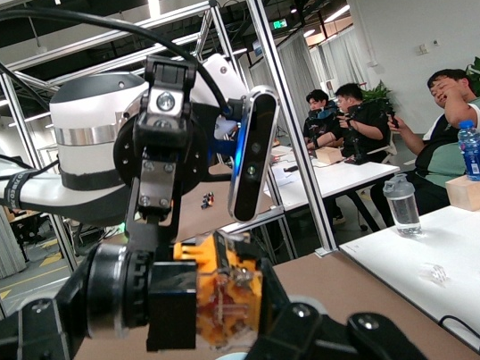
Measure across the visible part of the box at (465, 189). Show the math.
True size ≈ 12.4 cm
Edges: (465, 175), (465, 209)
Size in the image = 209 - 175 = 34 px
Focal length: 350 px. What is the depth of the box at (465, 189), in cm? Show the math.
Depth = focal length * true size / size in the image = 350 * 12.4 / 34 = 127.6 cm
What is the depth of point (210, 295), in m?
0.124
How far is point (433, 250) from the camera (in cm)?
105.2
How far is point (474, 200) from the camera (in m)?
1.205
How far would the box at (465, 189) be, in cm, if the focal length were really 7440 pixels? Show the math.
Depth = focal length * true size / size in the image = 7440 * 12.4 / 34 = 2713.4 cm
